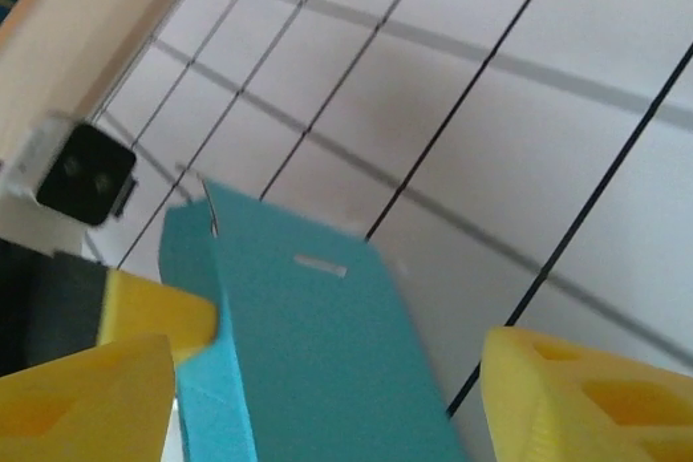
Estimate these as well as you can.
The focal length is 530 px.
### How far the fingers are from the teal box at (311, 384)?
10.5 centimeters.

